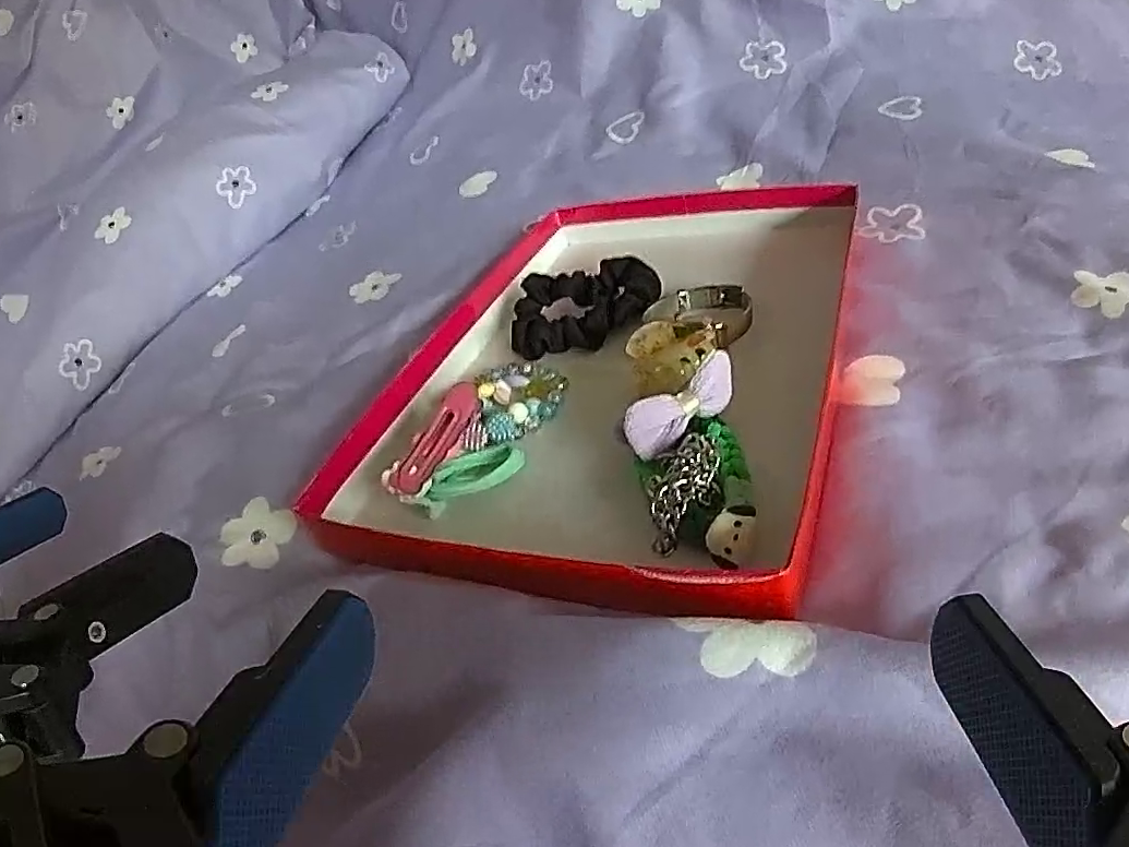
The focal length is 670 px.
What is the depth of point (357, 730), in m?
0.171
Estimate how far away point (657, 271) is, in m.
0.402
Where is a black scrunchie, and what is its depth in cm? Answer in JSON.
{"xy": [624, 286], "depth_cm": 36.2}
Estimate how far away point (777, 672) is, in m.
0.157
